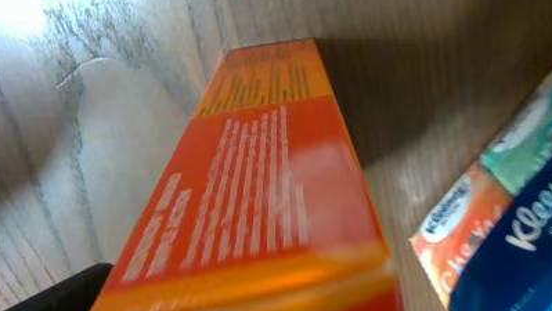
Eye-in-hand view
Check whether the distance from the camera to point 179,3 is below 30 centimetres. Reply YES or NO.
YES.
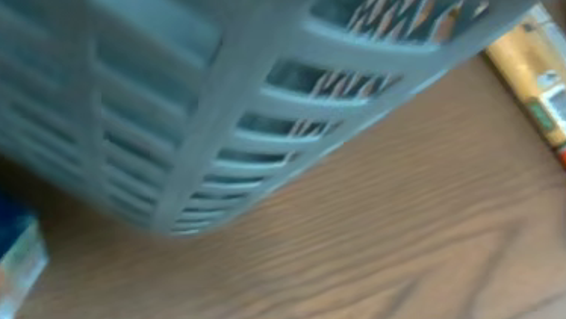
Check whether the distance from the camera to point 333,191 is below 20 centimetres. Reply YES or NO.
NO.
